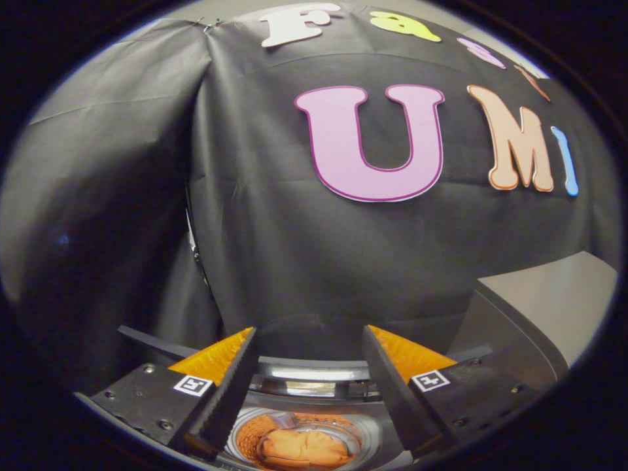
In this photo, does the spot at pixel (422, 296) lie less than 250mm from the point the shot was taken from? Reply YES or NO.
NO.
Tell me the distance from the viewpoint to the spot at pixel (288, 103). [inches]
12.4in.
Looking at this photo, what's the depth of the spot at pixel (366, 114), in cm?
31.0cm.
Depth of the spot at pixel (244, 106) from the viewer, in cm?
31.6cm.
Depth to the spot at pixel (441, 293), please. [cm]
35.6cm.
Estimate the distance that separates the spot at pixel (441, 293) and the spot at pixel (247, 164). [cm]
45.8cm.
